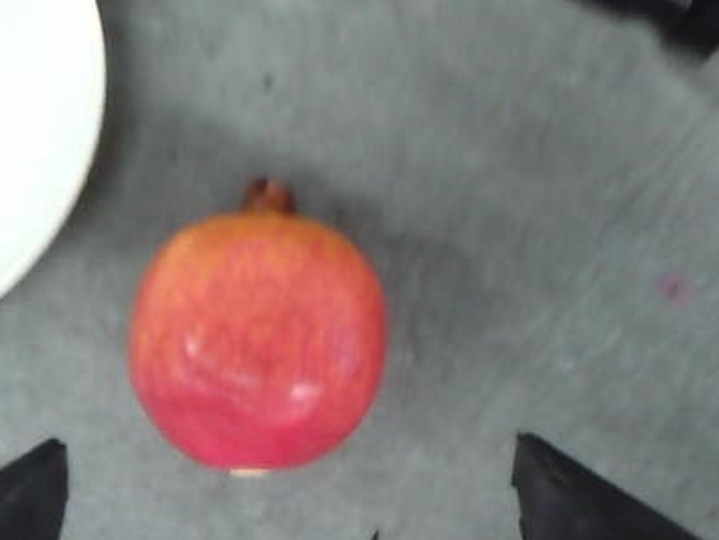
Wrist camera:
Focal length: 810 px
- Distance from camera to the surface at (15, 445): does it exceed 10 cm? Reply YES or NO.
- YES
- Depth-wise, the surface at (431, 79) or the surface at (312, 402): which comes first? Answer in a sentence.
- Pretty sure it's the surface at (312, 402).
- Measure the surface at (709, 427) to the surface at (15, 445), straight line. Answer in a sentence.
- My estimate is 23.7 cm.
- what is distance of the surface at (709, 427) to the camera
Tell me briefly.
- 28.5 cm, roughly.
